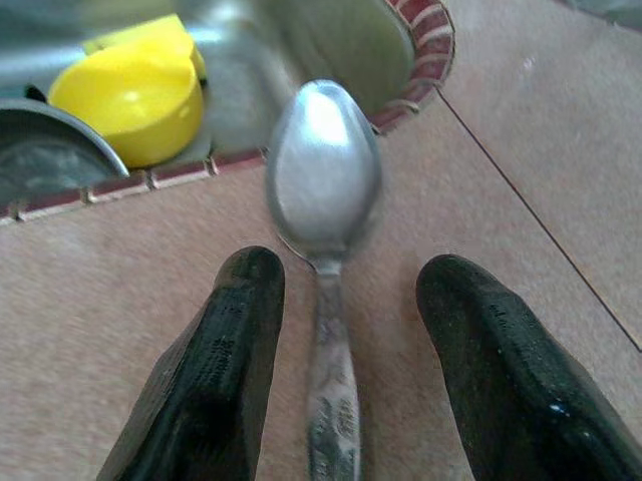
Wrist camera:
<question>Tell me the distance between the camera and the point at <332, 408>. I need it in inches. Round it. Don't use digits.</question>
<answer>four inches</answer>
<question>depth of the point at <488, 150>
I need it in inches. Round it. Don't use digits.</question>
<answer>six inches</answer>
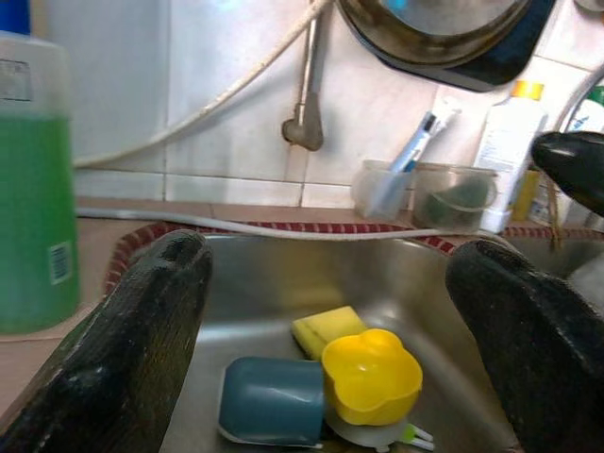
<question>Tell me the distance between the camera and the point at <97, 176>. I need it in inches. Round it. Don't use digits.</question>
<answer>eighteen inches</answer>
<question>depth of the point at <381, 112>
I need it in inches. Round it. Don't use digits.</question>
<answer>twenty-two inches</answer>
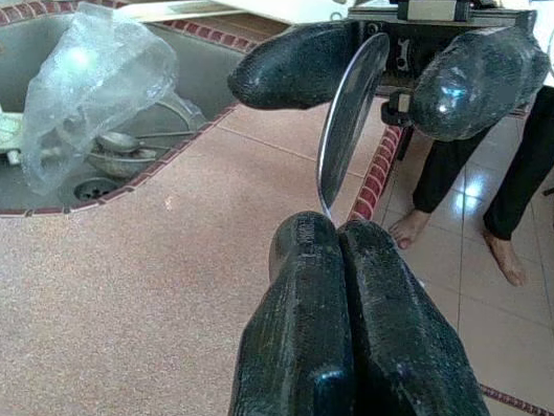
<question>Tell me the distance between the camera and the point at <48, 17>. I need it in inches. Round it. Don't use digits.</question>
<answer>twenty-two inches</answer>
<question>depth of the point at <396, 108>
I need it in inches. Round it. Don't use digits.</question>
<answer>seven inches</answer>
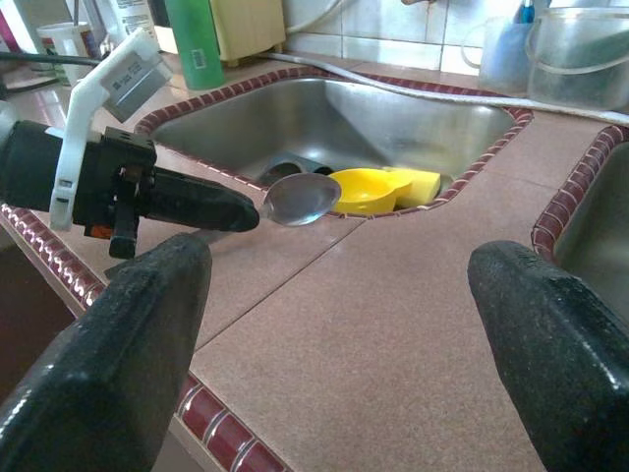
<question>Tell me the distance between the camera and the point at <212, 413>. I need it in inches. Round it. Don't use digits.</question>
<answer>seven inches</answer>
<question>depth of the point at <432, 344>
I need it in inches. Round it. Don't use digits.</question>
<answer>eight inches</answer>
